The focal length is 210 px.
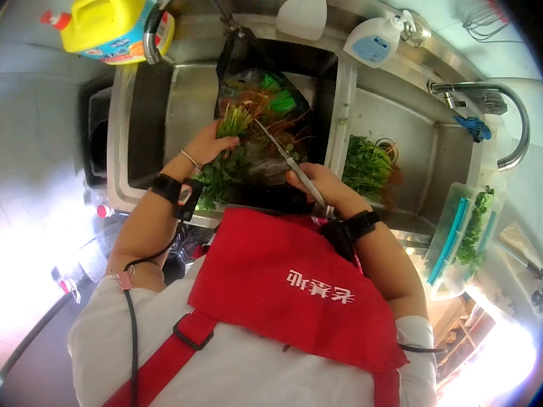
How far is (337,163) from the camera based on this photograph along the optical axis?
46.6 centimetres

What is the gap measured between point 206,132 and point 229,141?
0.05m

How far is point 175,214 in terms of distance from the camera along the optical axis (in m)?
0.31

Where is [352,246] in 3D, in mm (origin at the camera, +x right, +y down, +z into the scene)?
(144, 74, 344)

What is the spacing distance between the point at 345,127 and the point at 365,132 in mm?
286

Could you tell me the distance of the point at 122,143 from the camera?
430 mm

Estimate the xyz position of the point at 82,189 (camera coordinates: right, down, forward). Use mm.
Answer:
(-999, -81, 771)

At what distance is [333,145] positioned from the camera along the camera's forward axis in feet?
1.48

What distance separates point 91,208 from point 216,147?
933 millimetres

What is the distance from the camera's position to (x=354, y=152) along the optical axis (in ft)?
1.96

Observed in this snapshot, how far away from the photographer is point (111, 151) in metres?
0.43

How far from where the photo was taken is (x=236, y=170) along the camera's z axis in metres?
0.47

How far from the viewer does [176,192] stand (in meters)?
0.32

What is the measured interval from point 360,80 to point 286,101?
17.70 inches

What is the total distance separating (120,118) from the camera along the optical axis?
40.8 centimetres

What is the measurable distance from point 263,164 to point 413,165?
0.62 m

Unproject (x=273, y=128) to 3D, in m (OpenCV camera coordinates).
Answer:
(0.007, -0.181, 0.478)
